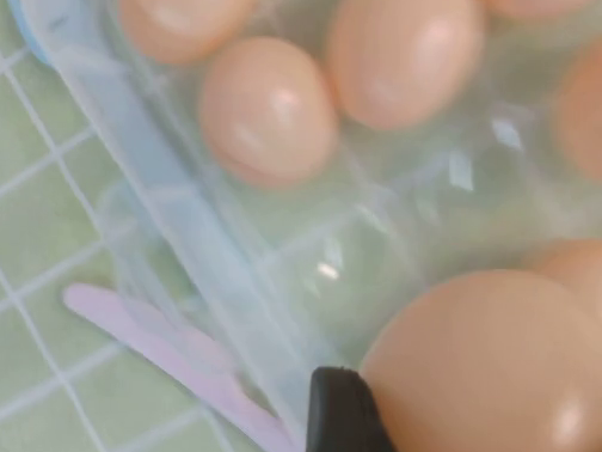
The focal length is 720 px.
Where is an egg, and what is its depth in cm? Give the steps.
Position in the image: (406, 36)
Endpoints: (327, 53), (480, 53)
Size in pixels = 480 - 327 = 153 px
True size ~ 4.2 cm
Depth = focal length * true size / size in pixels = 720 * 4.2 / 153 = 19.8 cm
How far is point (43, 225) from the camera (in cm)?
28.1
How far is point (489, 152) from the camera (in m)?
0.238
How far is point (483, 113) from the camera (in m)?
0.237
